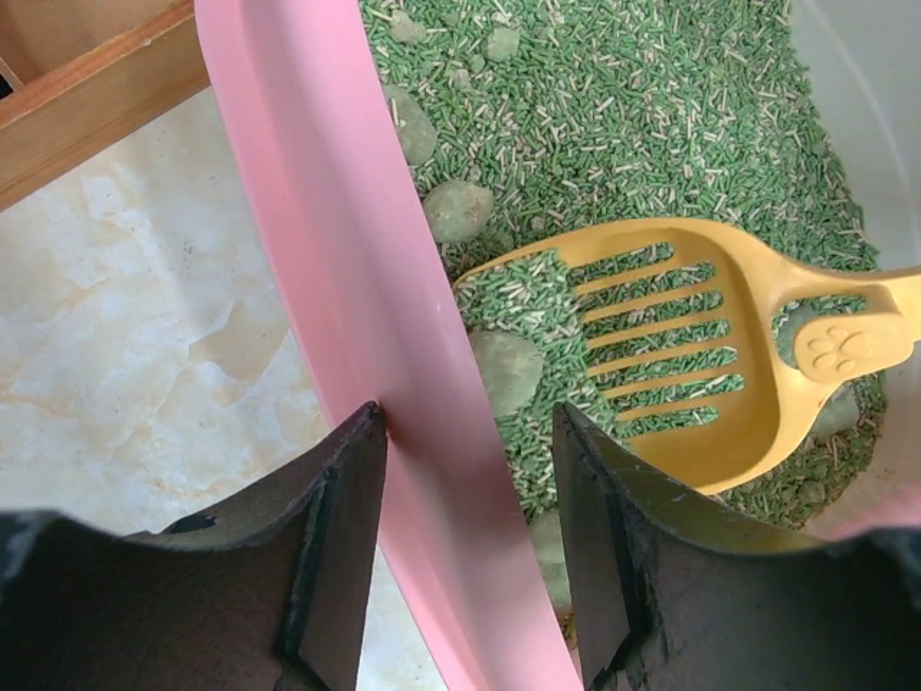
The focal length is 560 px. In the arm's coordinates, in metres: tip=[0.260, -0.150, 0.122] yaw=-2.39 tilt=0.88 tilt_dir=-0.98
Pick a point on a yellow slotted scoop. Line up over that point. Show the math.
Yellow slotted scoop: pixel (763, 421)
Spot straight below the gripper: (471, 418)
Error right in the image: about 0.102 m
Error up in the image: about -0.006 m
Image right, in the arm's axes = (cos(yaw), sin(yaw)) = (cos(-2.39), sin(-2.39)) = (-0.731, -0.683)
Image up, in the arm's axes = (-sin(yaw), cos(yaw)) = (0.683, -0.731)
Move = error right * image right + error up * image up = 0.102 * (-0.731, -0.683) + (-0.006) * (0.683, -0.731) = (-0.079, -0.065) m
New position = tip + move = (0.260, -0.150) + (-0.079, -0.065) = (0.181, -0.215) m
Length of the move = sqrt((-0.079)^2 + (-0.065)^2) = 0.102 m
Lined up before moving (within 0.02 m)? 0.102 >= 0.02, so no
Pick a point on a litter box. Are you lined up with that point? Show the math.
Litter box: pixel (340, 219)
Spot straight below the gripper: (471, 418)
Error right in the image: about -0.033 m
Error up in the image: about 0.047 m
Image right, in the arm's axes = (cos(yaw), sin(yaw)) = (cos(-2.39), sin(-2.39)) = (-0.731, -0.683)
Image up, in the arm's axes = (-sin(yaw), cos(yaw)) = (0.683, -0.731)
Move = error right * image right + error up * image up = -0.033 * (-0.731, -0.683) + 0.047 * (0.683, -0.731) = (0.056, -0.012) m
New position = tip + move = (0.260, -0.150) + (0.056, -0.012) = (0.316, -0.162) m
Length of the move = sqrt(0.056^2 + (-0.012)^2) = 0.057 m
Lined up (within 0.02 m)? 0.057 >= 0.02, so no
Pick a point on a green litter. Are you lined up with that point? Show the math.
Green litter: pixel (638, 108)
Spot straight below the gripper: (471, 418)
Error right in the image: about 0.086 m
Error up in the image: about 0.118 m
Image right, in the arm's axes = (cos(yaw), sin(yaw)) = (cos(-2.39), sin(-2.39)) = (-0.731, -0.683)
Image up, in the arm's axes = (-sin(yaw), cos(yaw)) = (0.683, -0.731)
Move = error right * image right + error up * image up = 0.086 * (-0.731, -0.683) + 0.118 * (0.683, -0.731) = (0.018, -0.145) m
New position = tip + move = (0.260, -0.150) + (0.018, -0.145) = (0.278, -0.295) m
Length of the move = sqrt(0.018^2 + (-0.145)^2) = 0.146 m
Lined up (within 0.02 m)? 0.146 >= 0.02, so no
